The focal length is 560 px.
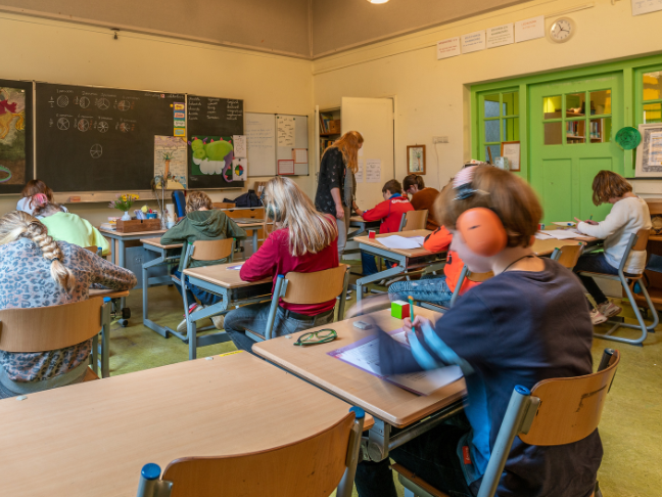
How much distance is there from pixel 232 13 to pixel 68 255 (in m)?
5.77

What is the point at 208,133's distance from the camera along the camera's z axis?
6676 millimetres

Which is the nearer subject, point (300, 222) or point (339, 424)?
point (339, 424)

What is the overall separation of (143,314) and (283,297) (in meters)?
2.31

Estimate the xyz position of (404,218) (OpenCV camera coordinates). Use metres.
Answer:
(0.63, -0.27, 5.21)

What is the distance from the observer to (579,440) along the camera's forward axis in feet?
4.18

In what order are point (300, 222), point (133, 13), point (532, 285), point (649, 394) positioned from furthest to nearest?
point (133, 13) → point (649, 394) → point (300, 222) → point (532, 285)

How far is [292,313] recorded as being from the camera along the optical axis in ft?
8.76

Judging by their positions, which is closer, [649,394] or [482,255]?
[482,255]

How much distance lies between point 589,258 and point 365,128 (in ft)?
10.3

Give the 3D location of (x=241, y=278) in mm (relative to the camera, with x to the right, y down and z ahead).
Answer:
(-443, 148, 2695)

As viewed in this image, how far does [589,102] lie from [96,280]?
497 centimetres

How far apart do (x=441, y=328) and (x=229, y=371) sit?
542 mm

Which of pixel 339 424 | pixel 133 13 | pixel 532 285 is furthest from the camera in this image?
pixel 133 13

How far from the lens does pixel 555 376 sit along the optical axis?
122 centimetres

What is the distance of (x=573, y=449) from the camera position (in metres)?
1.29

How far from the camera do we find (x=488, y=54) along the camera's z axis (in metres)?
5.96

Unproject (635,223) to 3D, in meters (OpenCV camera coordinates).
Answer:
(2.06, -0.17, 4.16)

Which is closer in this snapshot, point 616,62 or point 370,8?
point 616,62

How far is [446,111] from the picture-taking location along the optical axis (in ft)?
20.8

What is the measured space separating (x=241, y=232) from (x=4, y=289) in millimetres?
2498

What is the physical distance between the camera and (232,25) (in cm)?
688

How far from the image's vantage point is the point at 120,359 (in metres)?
3.39
